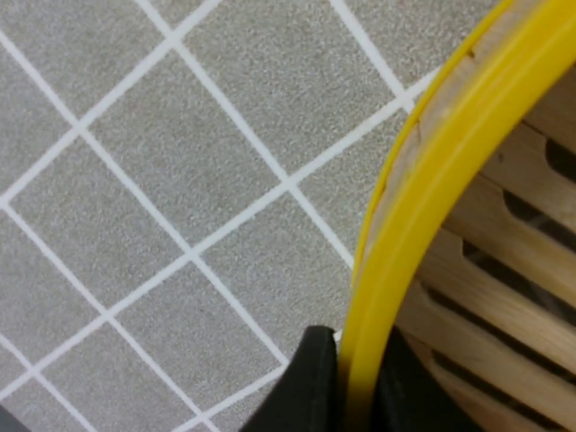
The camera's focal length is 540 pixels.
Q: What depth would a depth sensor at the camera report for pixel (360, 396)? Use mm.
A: 87 millimeters
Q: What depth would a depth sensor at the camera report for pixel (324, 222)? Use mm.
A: 158 millimeters
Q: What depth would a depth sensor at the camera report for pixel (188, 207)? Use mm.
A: 167 millimeters
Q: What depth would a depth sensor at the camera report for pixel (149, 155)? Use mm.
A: 164 millimeters
